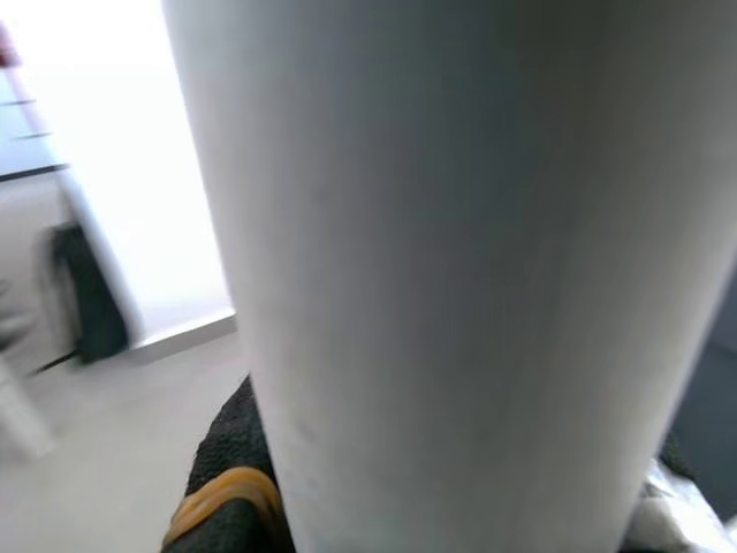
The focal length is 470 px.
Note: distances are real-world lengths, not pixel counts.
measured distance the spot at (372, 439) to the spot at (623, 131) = 0.041 meters.
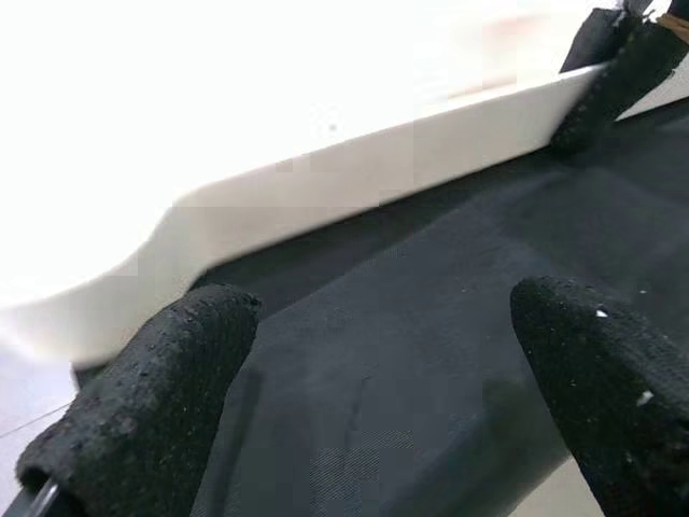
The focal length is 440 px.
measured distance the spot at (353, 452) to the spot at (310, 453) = 0.012 meters.
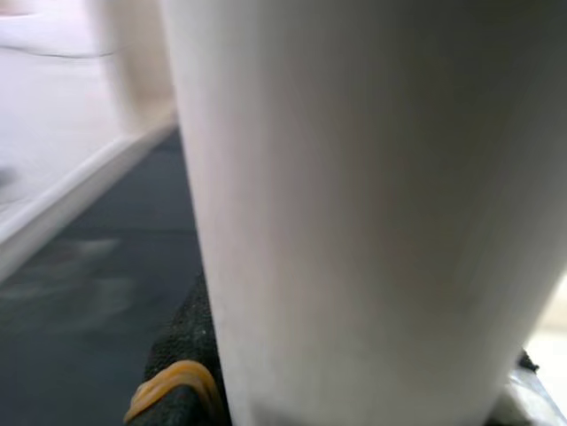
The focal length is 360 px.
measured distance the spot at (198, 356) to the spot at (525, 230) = 0.058 meters.
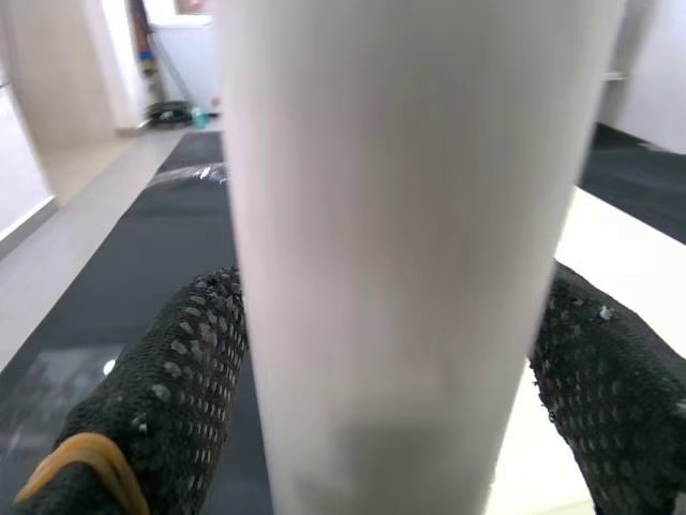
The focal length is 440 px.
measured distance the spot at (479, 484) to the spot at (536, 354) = 0.026 meters.
